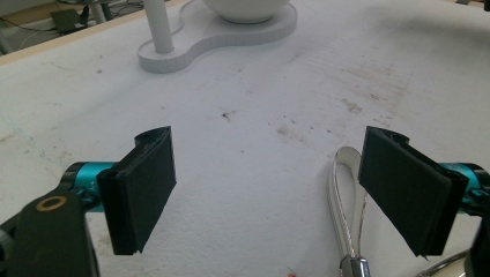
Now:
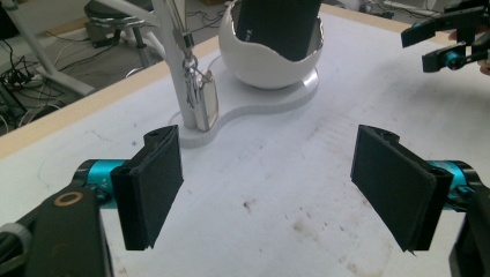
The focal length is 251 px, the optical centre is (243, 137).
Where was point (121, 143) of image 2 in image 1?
[85, 71]
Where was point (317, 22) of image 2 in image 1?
out of view
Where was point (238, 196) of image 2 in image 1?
[217, 108]
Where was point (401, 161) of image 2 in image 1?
on the gripper
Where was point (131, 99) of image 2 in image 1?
[96, 37]
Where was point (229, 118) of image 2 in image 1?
[204, 48]
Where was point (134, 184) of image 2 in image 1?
on the gripper
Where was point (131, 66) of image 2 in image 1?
hidden
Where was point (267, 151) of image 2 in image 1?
[246, 73]
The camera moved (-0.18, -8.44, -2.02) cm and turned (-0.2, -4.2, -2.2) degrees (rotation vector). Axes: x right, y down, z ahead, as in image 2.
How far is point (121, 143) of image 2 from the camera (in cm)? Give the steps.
In image 1: (85, 71)
Lens distortion: small
With the camera's turn undone = (85, 71) rotated by (0.2, 4.2, 2.2) degrees = (112, 67)
Disparity in y = 67 - 143 = -76 px
Pixels from centre = 67 - 137 = -70 px
Depth = (focal length * move down - pixels from centre * move ahead) / disparity = (251 * (-8.44) - (-70) * (-2.02)) / (-76) = (-2118.44 - 141.4) / (-76) = -2259.84 / (-76) = 29.7 cm
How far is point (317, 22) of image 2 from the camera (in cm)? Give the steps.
In image 1: out of view, so can't triangulate
Depth by eye: about 32.4 cm
